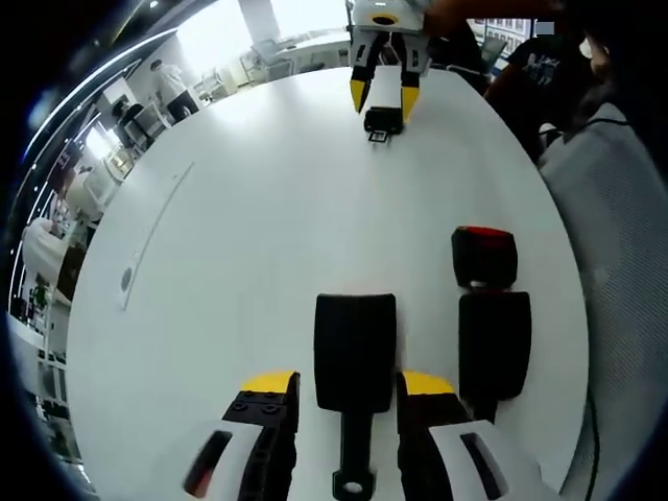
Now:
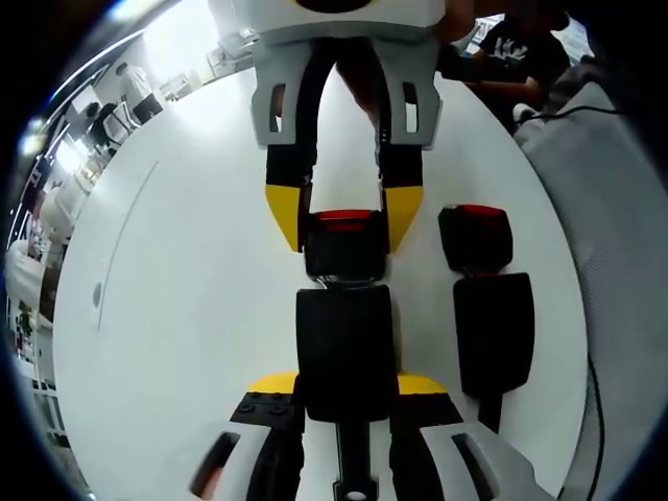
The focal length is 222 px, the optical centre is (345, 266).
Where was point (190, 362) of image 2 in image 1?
[213, 348]
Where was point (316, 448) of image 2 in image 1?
[321, 436]
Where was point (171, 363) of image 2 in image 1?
[194, 347]
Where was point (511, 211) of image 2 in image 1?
[519, 234]
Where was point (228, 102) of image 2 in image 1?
[261, 108]
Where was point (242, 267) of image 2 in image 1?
[271, 267]
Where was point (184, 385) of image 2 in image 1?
[204, 368]
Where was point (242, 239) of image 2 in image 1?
[273, 242]
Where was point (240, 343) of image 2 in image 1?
[263, 334]
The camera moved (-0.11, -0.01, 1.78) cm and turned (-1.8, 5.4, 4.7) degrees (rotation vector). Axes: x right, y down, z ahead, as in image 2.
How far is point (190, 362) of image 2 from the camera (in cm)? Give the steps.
Same point in image 1: (213, 348)
Lens distortion: too large to triangulate
Depth by eye ~ 12.5 cm
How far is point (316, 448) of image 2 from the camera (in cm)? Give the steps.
Same point in image 1: (321, 436)
Lens distortion: too large to triangulate
Depth by eye ~ 10.3 cm
